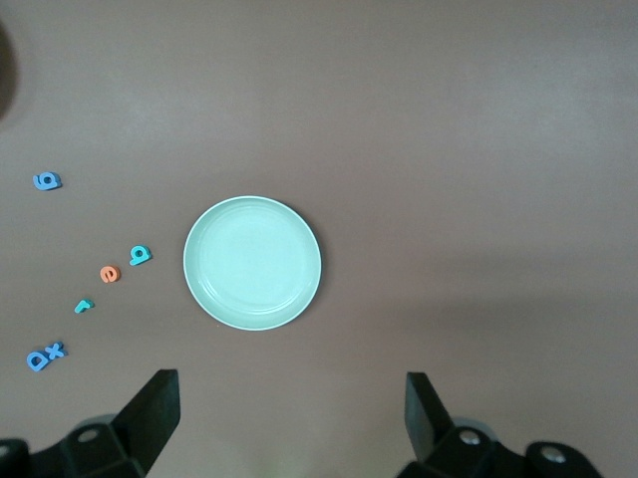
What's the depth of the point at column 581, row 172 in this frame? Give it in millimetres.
542 millimetres
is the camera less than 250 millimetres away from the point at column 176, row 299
no
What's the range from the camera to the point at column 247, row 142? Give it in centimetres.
54.7 centimetres
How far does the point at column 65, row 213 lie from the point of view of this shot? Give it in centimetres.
57.4 centimetres
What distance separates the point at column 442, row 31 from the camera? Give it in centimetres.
51.2 centimetres
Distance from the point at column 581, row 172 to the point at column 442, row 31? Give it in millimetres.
279 millimetres
